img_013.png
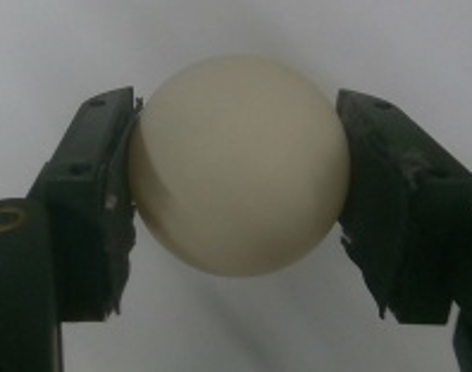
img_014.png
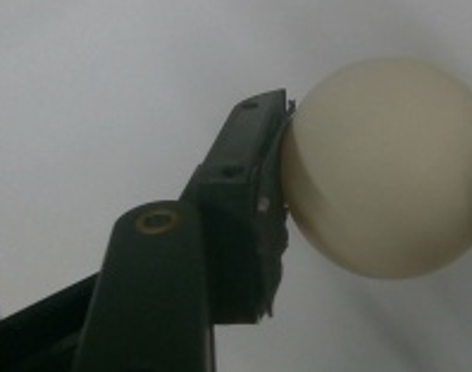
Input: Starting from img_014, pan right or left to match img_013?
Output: Right.
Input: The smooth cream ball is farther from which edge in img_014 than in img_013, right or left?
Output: Left.
